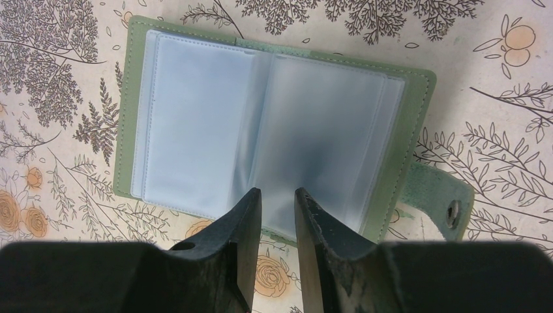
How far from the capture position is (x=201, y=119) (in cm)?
15.7

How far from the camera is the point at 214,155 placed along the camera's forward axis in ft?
0.518

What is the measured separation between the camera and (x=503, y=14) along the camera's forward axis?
116 millimetres

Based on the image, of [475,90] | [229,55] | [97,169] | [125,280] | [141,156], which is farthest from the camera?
[97,169]

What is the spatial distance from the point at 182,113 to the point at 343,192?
98 mm

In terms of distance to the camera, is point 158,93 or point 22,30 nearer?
point 158,93

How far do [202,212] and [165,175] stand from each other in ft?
0.103

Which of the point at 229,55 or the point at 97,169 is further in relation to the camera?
the point at 97,169

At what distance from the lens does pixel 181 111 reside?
6.28 inches

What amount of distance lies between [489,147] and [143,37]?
0.195 m

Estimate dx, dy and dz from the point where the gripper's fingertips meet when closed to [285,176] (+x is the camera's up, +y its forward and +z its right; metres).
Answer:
(0.009, 0.002, 0.004)

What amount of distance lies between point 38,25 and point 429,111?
0.896 feet

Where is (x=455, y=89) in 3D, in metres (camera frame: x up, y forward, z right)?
(0.031, 0.126, 0.079)

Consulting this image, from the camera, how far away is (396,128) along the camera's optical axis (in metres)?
0.132

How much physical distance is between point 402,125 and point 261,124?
0.070m

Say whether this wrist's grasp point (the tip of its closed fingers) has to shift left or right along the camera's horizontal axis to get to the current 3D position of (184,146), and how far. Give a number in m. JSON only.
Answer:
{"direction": "left", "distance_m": 0.054}

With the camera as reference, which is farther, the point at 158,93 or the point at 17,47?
the point at 17,47

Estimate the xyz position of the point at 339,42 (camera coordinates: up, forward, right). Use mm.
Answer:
(58, 139, 30)

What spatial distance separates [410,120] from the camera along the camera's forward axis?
0.428ft

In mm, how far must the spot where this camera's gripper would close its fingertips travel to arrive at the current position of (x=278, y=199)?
7

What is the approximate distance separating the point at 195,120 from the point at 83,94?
4.28 inches

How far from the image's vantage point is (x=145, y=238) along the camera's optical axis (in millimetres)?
200

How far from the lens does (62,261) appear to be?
0.108 ft

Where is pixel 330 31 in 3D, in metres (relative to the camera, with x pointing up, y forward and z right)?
(0.064, 0.140, 0.026)

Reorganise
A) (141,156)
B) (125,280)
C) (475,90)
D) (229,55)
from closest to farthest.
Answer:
(125,280)
(475,90)
(229,55)
(141,156)

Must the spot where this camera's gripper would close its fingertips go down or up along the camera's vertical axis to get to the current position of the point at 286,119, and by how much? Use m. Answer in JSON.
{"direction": "up", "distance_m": 0.039}

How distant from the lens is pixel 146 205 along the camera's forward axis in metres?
0.196
